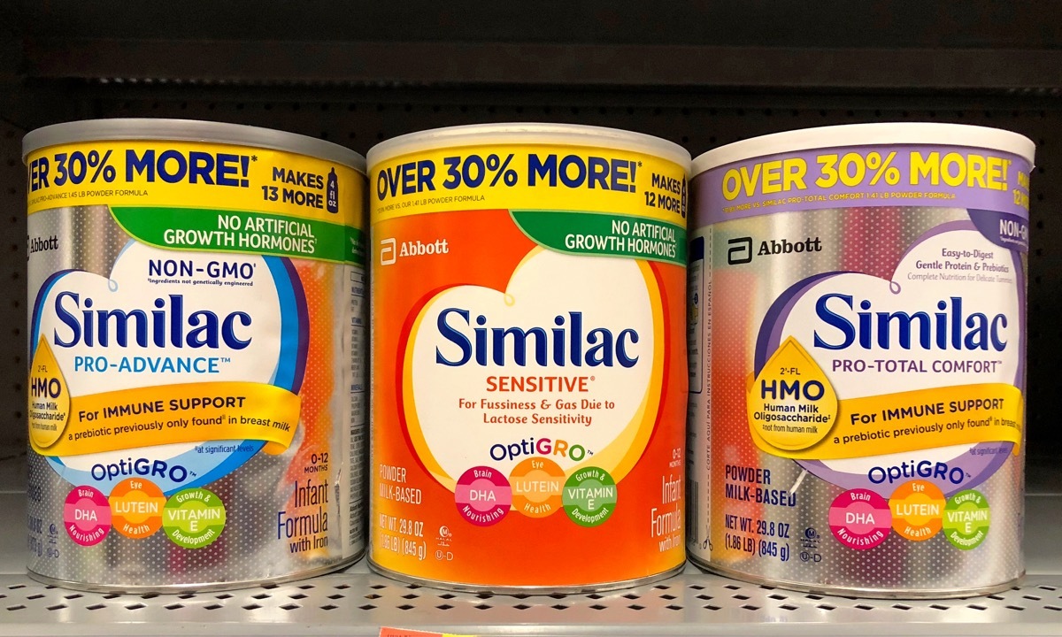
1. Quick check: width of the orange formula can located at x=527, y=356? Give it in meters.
Roughly 0.124 meters.
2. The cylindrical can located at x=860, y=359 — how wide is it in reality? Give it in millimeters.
About 131 millimeters, judging by the image.
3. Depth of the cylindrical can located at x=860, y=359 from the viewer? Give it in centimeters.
Around 45.8 centimeters.
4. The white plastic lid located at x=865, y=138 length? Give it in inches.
5.2 inches or so.
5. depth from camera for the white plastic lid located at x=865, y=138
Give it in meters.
The white plastic lid located at x=865, y=138 sits about 0.459 meters away.
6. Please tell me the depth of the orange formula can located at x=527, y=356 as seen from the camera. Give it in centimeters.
I'd say 45.7 centimeters.
